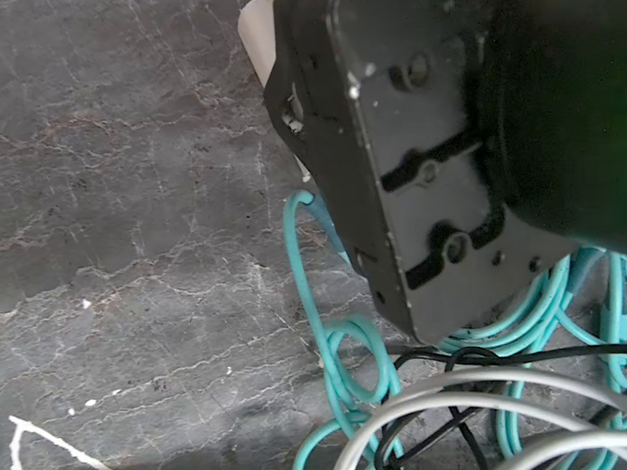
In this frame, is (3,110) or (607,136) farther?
(3,110)

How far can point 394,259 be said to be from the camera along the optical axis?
8.8 cm

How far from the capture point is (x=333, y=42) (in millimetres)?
74

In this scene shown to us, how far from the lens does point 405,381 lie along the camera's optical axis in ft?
0.657

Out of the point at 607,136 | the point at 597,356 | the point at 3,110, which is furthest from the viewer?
the point at 597,356

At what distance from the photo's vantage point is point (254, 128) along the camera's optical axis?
19.0 cm

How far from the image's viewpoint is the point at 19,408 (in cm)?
16.5

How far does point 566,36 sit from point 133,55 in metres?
0.156

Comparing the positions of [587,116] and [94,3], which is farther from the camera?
[94,3]

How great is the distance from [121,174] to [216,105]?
4.5cm

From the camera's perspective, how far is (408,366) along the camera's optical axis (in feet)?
0.657

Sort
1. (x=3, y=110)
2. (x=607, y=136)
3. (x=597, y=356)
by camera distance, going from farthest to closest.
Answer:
(x=597, y=356) > (x=3, y=110) > (x=607, y=136)

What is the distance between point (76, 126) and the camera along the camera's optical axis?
174 millimetres

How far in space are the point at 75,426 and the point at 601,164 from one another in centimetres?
17.8

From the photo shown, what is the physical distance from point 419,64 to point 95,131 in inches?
5.46

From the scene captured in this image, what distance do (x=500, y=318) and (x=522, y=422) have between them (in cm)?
4.4

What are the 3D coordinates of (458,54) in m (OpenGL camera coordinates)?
(0.023, 0.028, -0.083)

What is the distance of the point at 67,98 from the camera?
0.174 metres

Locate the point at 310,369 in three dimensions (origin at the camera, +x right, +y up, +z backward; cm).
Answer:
(-0.2, -5.0, -19.1)

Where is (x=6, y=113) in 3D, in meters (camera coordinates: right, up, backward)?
(-0.114, 0.042, -0.169)

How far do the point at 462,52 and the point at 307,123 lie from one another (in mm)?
28

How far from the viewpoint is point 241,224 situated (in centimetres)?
18.7

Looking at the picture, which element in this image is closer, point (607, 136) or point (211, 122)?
point (607, 136)
